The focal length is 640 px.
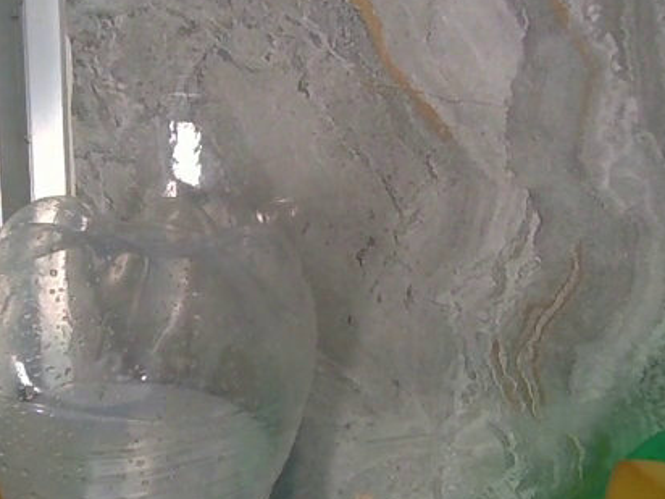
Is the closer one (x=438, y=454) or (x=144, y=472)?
(x=144, y=472)

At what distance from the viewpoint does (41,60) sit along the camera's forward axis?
0.140 metres

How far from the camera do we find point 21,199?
146 millimetres

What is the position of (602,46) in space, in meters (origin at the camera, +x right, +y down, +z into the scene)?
(0.053, -0.040, 0.129)

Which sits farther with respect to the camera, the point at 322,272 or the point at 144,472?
the point at 322,272

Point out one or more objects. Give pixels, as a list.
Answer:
- clear bottle [129, 409]

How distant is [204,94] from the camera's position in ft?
0.453

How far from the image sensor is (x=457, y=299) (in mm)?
140

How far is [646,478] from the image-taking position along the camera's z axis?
0.277 feet

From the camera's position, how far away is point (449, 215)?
137 millimetres

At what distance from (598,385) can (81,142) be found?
0.417ft

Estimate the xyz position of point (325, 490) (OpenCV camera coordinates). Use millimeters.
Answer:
(-2, 58, 151)

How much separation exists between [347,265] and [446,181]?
2.8cm

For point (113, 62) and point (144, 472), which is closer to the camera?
point (144, 472)

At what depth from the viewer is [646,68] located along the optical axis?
0.424ft

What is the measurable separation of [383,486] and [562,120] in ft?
0.298

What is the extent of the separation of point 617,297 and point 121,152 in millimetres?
113

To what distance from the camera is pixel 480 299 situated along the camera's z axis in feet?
0.458
